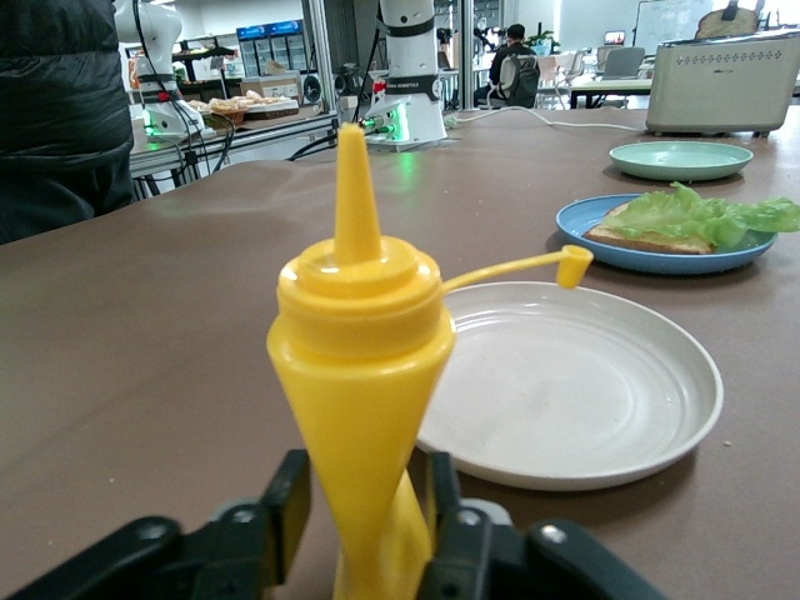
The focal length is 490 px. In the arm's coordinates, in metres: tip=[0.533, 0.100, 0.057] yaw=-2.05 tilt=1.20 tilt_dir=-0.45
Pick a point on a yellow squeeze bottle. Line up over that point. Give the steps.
Yellow squeeze bottle: at (363, 331)
Where the gripper would land: (388, 585)
Gap right in the picture ≈ 0.010 m (measured in the arm's xy plane; from this camera angle, the point appears left of the landing spot)
Gap up in the picture ≈ -0.041 m (measured in the arm's xy plane; from this camera angle, the point appears above the landing spot)
Picture right, in the arm's axes = (cos(yaw), sin(yaw)) = (cos(-2.05), sin(-2.05)) = (-0.461, -0.887)
Picture up, in the arm's axes = (-sin(yaw), cos(yaw)) = (0.887, -0.461)
Move = gap right · picture right + gap up · picture up = 0.010 · (-0.461, -0.887) + (-0.041) · (0.887, -0.461) = (-0.041, 0.010) m
Goal = tip + move = (0.533, 0.100) + (-0.041, 0.010) = (0.492, 0.110) m
Length of the move = √((-0.041)² + 0.010²) = 0.042 m
Lined up before moving (within 0.02 m)? 0.042 ≥ 0.02, so no
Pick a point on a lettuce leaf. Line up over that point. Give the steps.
Lettuce leaf: at (679, 215)
Where the gripper would land: (388, 585)
Gap right in the picture ≈ 0.275 m
Gap up in the picture ≈ 0.320 m
Picture right, in the arm's axes = (cos(yaw), sin(yaw)) = (cos(-2.05), sin(-2.05)) = (-0.461, -0.887)
Picture up, in the arm's axes = (-sin(yaw), cos(yaw)) = (0.887, -0.461)
Move = gap right · picture right + gap up · picture up = 0.275 · (-0.461, -0.887) + 0.320 · (0.887, -0.461) = (0.157, -0.391) m
Goal = tip + move = (0.533, 0.100) + (0.157, -0.391) = (0.690, -0.291) m
Length of the move = √(0.157² + (-0.391)²) = 0.421 m
Lined up before moving (within 0.02 m)? 0.421 ≥ 0.02, so no
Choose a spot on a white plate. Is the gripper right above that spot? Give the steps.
White plate: at (570, 388)
Where the gripper would land: (388, 585)
Gap right in the picture ≈ 0.107 m
Gap up in the picture ≈ 0.112 m
Picture right, in the arm's axes = (cos(yaw), sin(yaw)) = (cos(-2.05), sin(-2.05)) = (-0.461, -0.887)
Picture up, in the arm's axes = (-sin(yaw), cos(yaw)) = (0.887, -0.461)
Move = gap right · picture right + gap up · picture up = 0.107 · (-0.461, -0.887) + 0.112 · (0.887, -0.461) = (0.050, -0.147) m
Goal = tip + move = (0.533, 0.100) + (0.050, -0.147) = (0.583, -0.047) m
Length of the move = √(0.050² + (-0.147)²) = 0.155 m
Lined up (within 0.02 m)? 0.155 ≥ 0.02, so no
